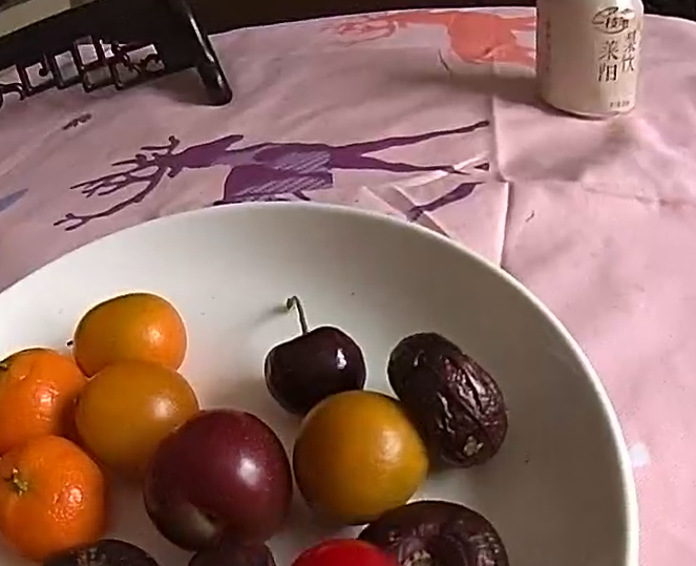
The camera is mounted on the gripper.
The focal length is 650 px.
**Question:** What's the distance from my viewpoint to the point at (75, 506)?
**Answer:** The point at (75, 506) sits about 161 millimetres away.

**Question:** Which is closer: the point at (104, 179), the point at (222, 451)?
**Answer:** Closer: the point at (222, 451)

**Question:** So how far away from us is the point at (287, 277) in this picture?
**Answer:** It's about 241 millimetres away.

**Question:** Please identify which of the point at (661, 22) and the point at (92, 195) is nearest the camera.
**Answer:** The point at (92, 195) is in front.

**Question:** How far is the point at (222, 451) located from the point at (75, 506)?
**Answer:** Roughly 50 millimetres in a straight line.

